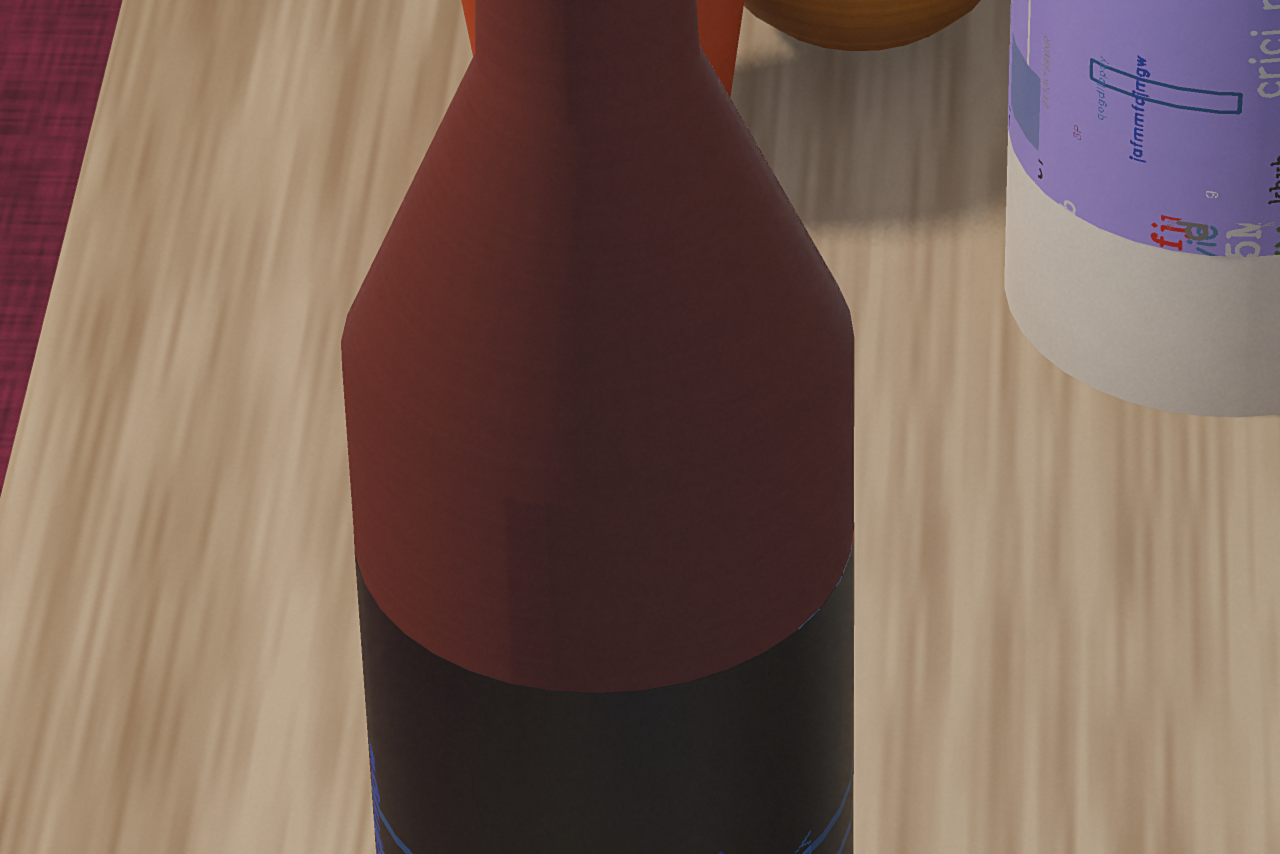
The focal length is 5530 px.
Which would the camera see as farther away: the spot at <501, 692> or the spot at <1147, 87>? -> spot at <1147, 87>
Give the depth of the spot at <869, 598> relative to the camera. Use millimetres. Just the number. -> 1054
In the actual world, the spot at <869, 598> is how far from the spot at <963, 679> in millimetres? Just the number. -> 29
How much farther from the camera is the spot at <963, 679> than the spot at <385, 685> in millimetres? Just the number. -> 200
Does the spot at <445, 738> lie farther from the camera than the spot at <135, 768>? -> No.
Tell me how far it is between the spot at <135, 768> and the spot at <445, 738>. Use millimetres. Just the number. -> 205
